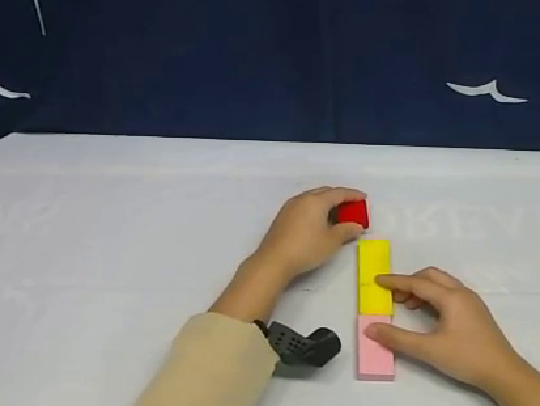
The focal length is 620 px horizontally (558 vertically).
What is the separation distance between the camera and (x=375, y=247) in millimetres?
604

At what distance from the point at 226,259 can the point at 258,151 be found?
0.167 m

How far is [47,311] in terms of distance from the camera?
1.955 feet

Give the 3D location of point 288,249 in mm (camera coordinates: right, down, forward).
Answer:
(16, 44, 541)

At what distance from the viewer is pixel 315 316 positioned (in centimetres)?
56.3

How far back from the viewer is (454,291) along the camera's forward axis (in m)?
0.518

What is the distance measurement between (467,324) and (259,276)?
6.75 inches

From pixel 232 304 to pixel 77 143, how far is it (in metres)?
0.362

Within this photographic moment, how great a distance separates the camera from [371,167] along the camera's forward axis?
690 millimetres

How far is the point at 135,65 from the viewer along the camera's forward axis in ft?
2.167

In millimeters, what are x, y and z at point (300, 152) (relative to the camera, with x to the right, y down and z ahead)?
(36, -65, 715)

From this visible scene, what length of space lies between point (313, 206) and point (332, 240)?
0.041 metres

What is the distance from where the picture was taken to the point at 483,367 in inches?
19.01

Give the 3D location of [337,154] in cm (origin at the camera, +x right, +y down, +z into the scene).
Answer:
(7.8, -6.2, 70.7)

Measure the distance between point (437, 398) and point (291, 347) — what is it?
0.129 meters

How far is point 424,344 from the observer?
1.642 feet

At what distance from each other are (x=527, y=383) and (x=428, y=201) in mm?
245

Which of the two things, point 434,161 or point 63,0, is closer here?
point 63,0

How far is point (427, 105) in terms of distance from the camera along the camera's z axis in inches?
26.28
